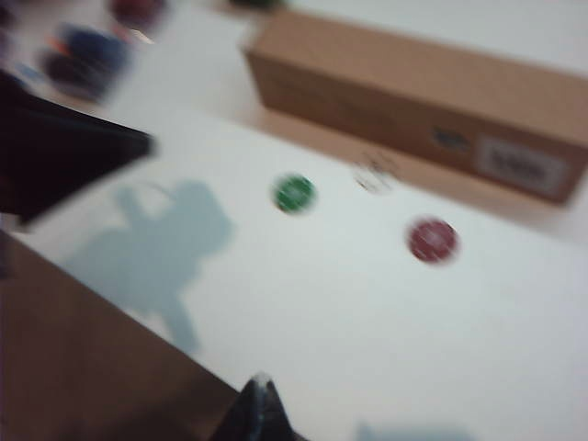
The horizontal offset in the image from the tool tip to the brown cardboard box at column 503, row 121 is 148 mm right.
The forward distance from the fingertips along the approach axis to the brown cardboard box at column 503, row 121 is 230 mm.
